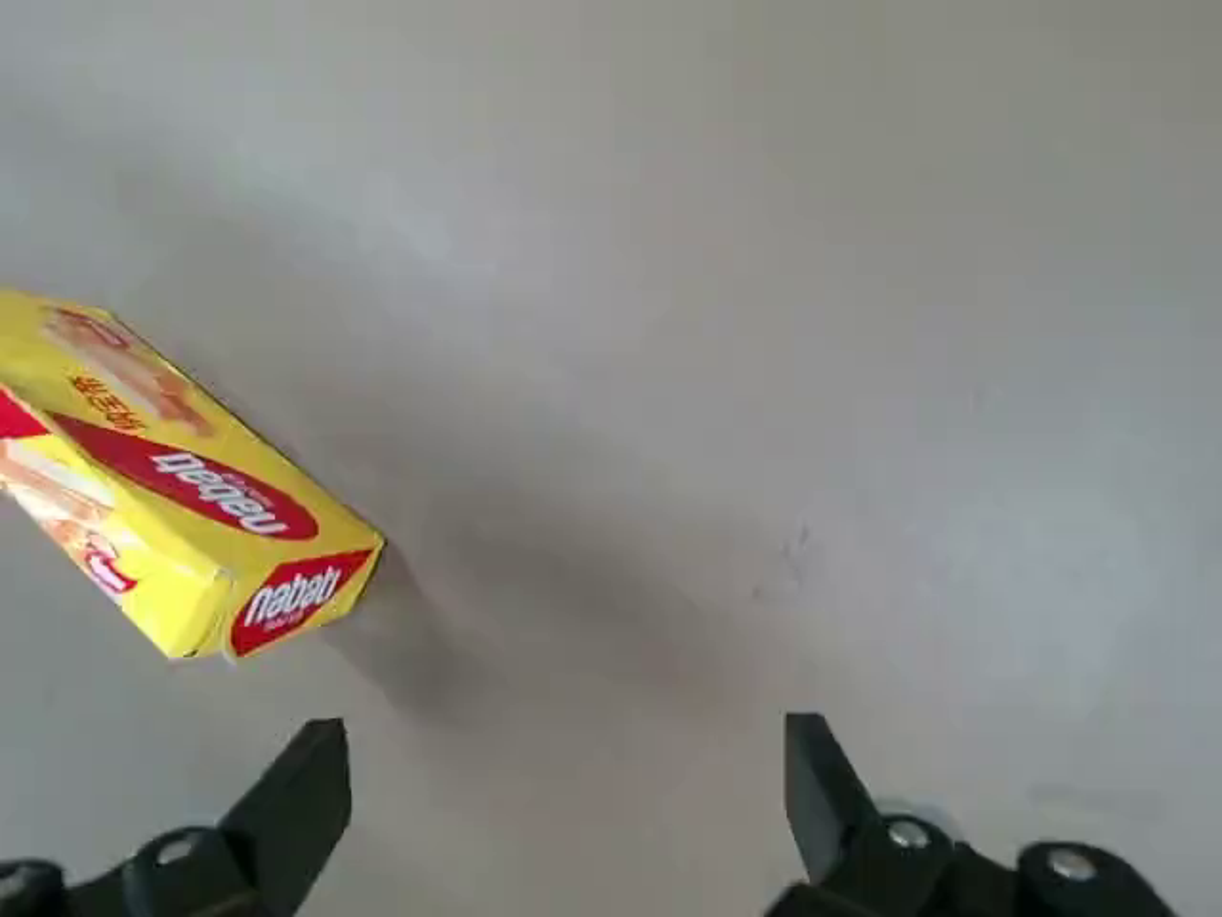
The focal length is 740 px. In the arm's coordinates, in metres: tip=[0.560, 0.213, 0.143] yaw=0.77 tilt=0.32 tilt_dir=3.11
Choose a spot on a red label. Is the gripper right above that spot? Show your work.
Red label: at (182, 470)
Going straight down, the gripper lands at: (675, 639)
Offset right in the image ≈ -0.180 m
Offset up in the image ≈ 0.066 m
Image right, in the arm's axes = (cos(yaw), sin(yaw)) = (cos(0.77), sin(0.77)) = (0.718, 0.696)
Image up, in the arm's axes = (-sin(yaw), cos(yaw)) = (-0.696, 0.718)
Move = offset right × image right + offset up × image up = -0.180 × (0.718, 0.696) + 0.066 × (-0.696, 0.718) = (-0.175, -0.078) m
Target = tip + move = (0.560, 0.213) + (-0.175, -0.078) = (0.385, 0.135) m
Length of the move = √((-0.175)² + (-0.078)²) = 0.192 m
Lined up (within 0.02 m)? 0.192 ≥ 0.02, so no
